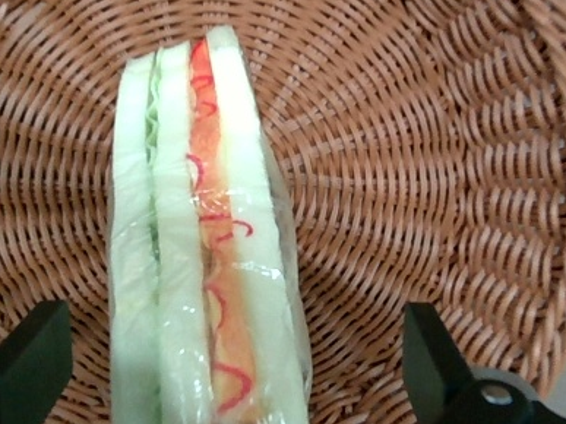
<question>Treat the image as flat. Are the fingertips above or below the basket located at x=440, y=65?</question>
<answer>In the image, the fingertips are below the basket located at x=440, y=65.</answer>
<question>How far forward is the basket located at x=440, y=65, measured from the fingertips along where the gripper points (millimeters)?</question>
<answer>About 91 mm along the axis.</answer>
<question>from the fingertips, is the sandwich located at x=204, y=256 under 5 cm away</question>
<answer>yep</answer>
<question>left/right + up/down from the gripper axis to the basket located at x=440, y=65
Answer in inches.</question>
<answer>You'd move 3.1 in to the right and 2.6 in up.</answer>
